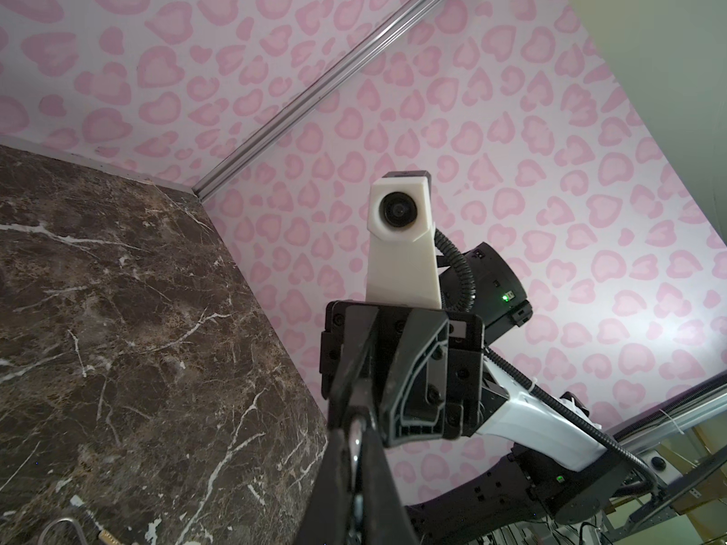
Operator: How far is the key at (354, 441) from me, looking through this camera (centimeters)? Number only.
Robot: 8.7
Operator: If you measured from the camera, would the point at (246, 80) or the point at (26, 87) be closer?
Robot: point at (26, 87)
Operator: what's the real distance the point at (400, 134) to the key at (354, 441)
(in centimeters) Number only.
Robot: 75.0
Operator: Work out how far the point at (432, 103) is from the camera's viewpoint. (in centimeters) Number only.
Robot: 72.8
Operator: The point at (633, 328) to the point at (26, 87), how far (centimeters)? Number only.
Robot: 114.6
